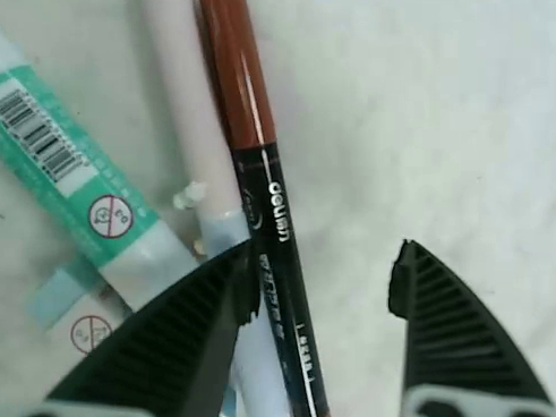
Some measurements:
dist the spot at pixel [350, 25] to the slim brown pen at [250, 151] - 4.9 centimeters
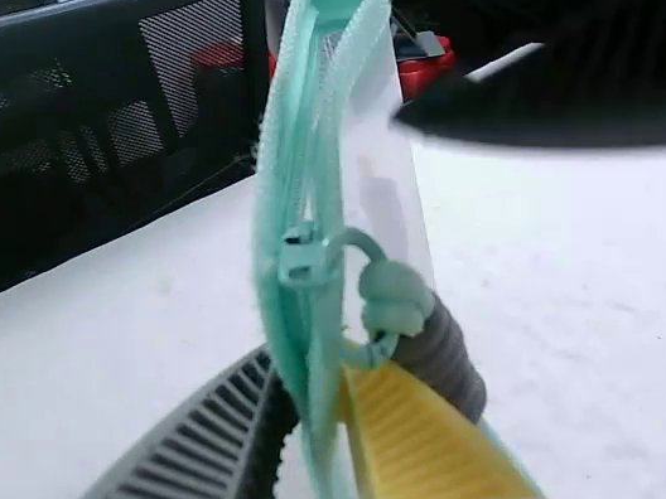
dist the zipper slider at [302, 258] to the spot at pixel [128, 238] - 43.7 centimeters
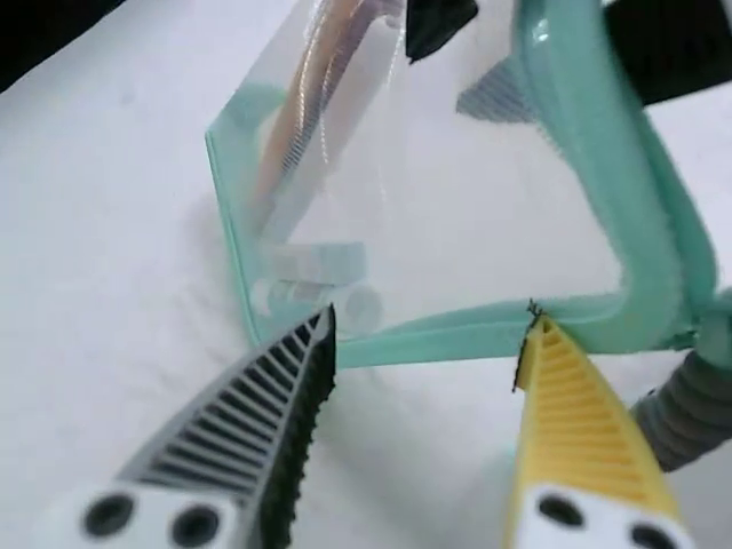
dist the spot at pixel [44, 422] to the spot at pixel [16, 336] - 6.9 centimeters
